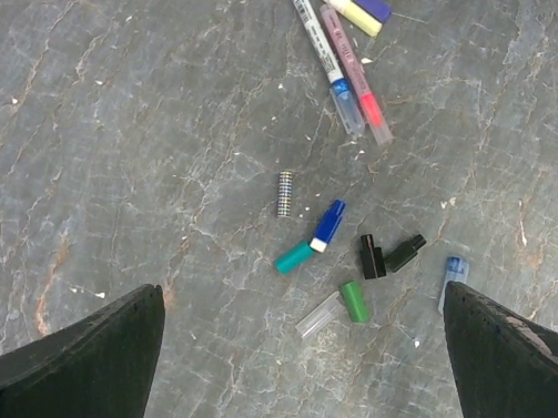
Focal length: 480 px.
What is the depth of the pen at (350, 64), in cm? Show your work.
Real size ≈ 12.0 cm
Endpoints: (325, 4), (385, 144)
Apparent size = √((385 - 325)² + (144 - 4)²) = 152 px
Depth = focal length × real size / apparent size = 480 × 12.0 / 152 = 37.9 cm
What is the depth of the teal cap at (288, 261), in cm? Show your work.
Real size ≈ 3.0 cm
Endpoints: (277, 270), (309, 247)
Apparent size = √((309 - 277)² + (270 - 247)²) = 39 px
Depth = focal length × real size / apparent size = 480 × 3.0 / 39 = 36.9 cm
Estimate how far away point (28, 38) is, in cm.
41.3
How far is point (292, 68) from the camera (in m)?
0.383
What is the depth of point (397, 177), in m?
0.369
